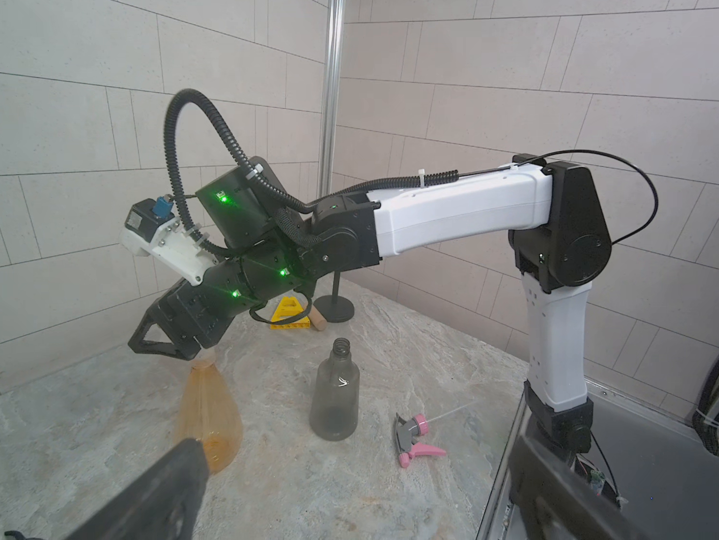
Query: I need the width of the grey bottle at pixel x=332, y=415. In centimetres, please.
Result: 6.8
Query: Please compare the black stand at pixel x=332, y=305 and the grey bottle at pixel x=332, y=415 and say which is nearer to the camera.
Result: grey bottle
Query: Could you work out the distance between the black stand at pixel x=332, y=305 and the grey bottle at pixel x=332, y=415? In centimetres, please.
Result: 36.3
